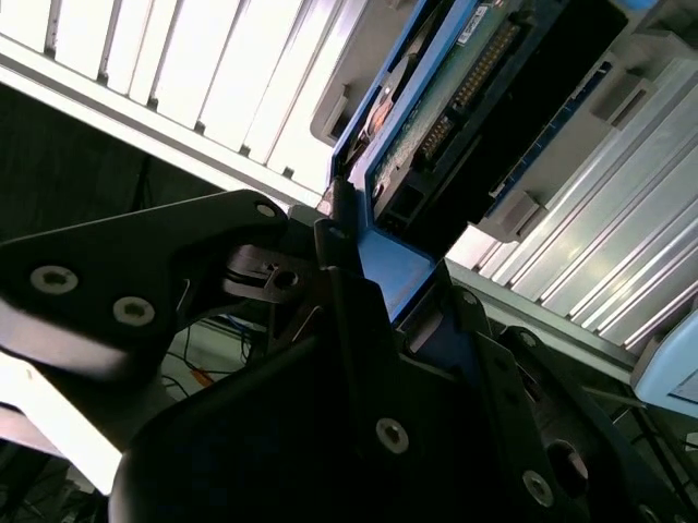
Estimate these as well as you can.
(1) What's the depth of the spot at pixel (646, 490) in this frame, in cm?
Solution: approx. 8.7 centimeters
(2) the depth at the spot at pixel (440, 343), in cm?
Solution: approx. 11.8 centimeters
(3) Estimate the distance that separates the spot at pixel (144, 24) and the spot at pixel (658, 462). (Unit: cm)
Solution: approx. 196.1 centimeters
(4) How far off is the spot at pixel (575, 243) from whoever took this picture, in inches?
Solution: approx. 15.5 inches
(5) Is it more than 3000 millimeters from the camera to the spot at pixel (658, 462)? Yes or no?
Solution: no
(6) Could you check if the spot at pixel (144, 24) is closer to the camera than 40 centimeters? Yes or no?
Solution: yes
